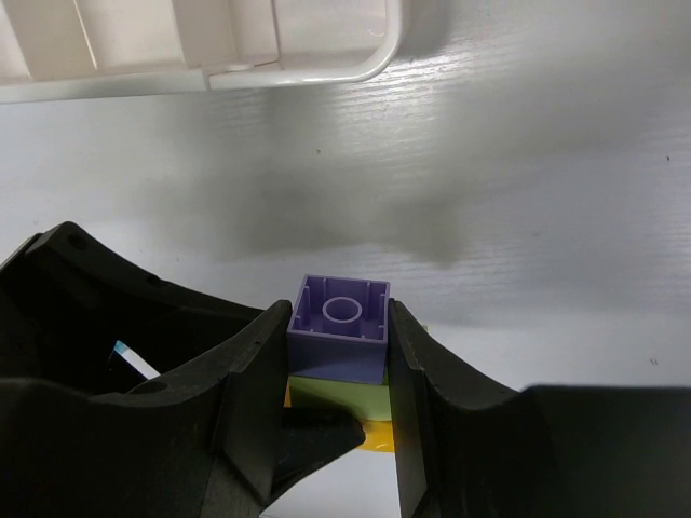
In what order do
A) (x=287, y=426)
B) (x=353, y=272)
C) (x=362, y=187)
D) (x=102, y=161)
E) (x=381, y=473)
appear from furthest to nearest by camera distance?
(x=381, y=473)
(x=102, y=161)
(x=353, y=272)
(x=362, y=187)
(x=287, y=426)

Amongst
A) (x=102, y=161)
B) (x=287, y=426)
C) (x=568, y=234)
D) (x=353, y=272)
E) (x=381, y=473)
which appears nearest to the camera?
(x=287, y=426)

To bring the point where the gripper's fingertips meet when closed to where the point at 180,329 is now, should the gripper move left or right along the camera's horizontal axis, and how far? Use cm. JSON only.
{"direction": "left", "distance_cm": 6.3}

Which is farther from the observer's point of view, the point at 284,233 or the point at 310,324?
the point at 284,233

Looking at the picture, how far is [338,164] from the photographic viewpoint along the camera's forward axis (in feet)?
0.688

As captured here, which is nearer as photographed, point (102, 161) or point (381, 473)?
point (102, 161)

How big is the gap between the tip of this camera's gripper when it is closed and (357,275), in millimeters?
87

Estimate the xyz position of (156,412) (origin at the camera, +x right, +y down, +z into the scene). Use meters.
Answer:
(-0.023, 0.018, 0.049)

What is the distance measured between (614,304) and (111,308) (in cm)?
21.8

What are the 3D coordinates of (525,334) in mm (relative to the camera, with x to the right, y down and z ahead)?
(88, 40, 218)

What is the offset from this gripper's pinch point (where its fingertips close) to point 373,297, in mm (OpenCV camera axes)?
(12, -4, 4)

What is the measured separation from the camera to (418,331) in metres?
0.110

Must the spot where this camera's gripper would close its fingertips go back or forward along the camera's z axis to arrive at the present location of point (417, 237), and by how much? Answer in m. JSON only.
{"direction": "forward", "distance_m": 0.065}

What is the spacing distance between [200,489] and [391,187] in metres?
0.162

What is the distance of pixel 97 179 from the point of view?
0.266m

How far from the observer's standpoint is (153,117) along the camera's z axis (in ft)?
0.760

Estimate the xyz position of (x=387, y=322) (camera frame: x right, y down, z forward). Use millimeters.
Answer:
(10, 21, 135)

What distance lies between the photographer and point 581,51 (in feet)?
0.519

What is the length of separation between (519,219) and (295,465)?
0.139 meters

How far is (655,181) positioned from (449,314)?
110 mm

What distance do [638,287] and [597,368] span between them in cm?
5.0

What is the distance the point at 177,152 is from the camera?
238mm

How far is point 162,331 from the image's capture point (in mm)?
167

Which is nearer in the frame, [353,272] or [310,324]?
[310,324]

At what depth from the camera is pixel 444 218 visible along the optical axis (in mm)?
205

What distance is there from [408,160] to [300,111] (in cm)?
5.7

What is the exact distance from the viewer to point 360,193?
0.699 feet
